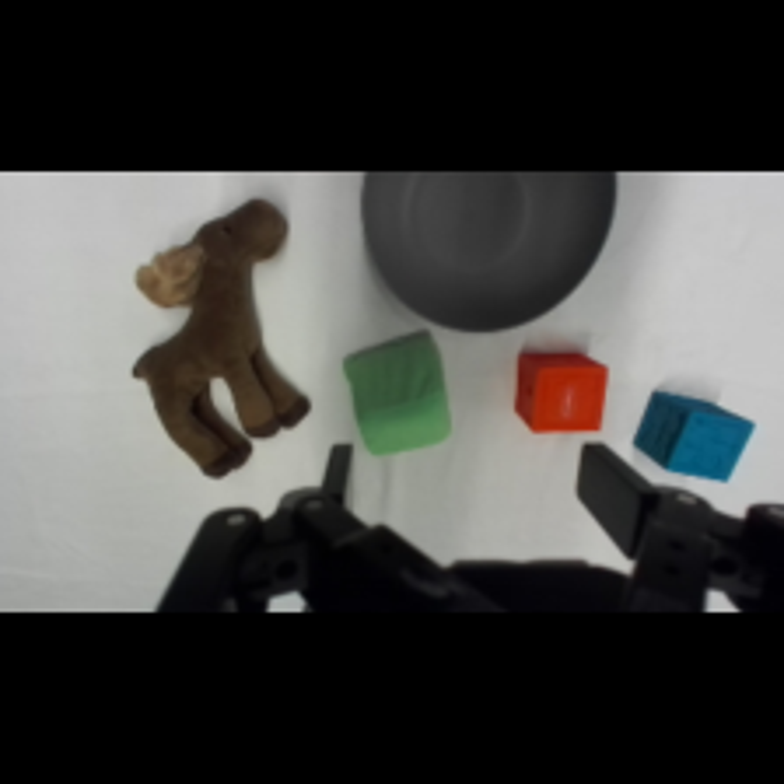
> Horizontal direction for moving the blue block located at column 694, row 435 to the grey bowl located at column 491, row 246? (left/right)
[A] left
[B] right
A
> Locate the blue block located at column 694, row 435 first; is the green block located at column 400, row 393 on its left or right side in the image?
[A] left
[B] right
A
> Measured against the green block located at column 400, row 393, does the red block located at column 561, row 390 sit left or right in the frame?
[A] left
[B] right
B
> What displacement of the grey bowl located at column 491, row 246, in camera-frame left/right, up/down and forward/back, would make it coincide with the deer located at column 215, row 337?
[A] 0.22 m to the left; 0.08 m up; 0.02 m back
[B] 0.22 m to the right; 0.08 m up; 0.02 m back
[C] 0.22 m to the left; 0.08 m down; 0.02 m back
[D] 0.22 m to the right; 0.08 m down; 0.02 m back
C
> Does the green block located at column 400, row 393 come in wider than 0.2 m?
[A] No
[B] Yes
A
